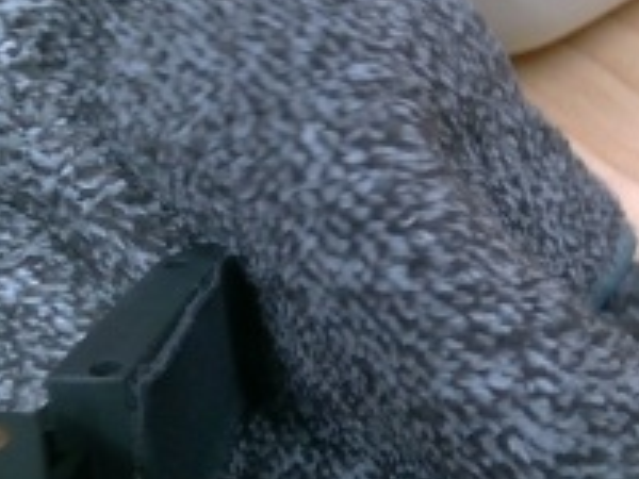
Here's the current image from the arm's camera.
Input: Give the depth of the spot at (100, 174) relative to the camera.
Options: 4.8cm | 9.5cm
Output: 9.5cm
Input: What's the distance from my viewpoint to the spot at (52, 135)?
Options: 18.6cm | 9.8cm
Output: 9.8cm
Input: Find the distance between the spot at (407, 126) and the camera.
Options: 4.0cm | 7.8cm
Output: 7.8cm
